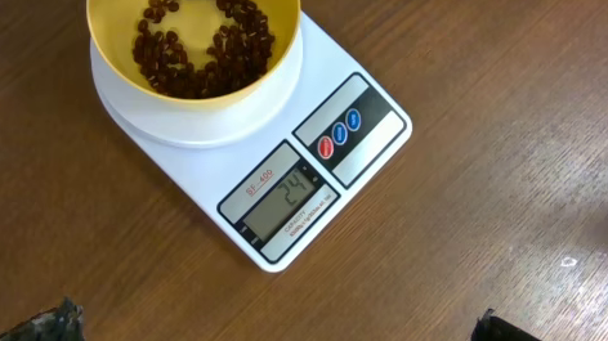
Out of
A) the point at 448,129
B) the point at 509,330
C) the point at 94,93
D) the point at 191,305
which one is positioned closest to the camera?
the point at 509,330

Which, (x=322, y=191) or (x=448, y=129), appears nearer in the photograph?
(x=322, y=191)

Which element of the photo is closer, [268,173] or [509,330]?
[509,330]

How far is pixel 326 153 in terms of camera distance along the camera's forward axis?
0.296 metres

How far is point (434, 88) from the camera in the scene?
33.8 centimetres

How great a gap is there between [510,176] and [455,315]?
115mm

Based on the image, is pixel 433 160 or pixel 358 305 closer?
pixel 358 305

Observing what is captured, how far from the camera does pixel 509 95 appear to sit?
34.5 centimetres

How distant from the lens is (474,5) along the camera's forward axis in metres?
0.359

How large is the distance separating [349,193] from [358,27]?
13.9 centimetres

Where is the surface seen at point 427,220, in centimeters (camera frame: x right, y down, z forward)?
(9.1, 3.7, 31.4)

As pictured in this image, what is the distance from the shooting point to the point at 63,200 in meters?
0.285

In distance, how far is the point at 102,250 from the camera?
281 mm

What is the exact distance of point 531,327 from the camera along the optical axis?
0.307 meters

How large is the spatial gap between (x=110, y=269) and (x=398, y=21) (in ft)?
0.954

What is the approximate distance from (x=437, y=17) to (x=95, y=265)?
32.5cm

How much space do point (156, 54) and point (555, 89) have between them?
311mm

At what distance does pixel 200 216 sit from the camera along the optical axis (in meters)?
0.294

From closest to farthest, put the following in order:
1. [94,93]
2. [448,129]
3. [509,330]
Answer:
[509,330] < [94,93] < [448,129]

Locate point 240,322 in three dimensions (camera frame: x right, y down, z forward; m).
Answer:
(-0.044, 0.105, 0.282)

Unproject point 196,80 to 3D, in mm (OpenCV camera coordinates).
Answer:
(-70, -58, 270)

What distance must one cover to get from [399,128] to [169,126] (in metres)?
0.162

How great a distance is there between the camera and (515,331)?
0.085m
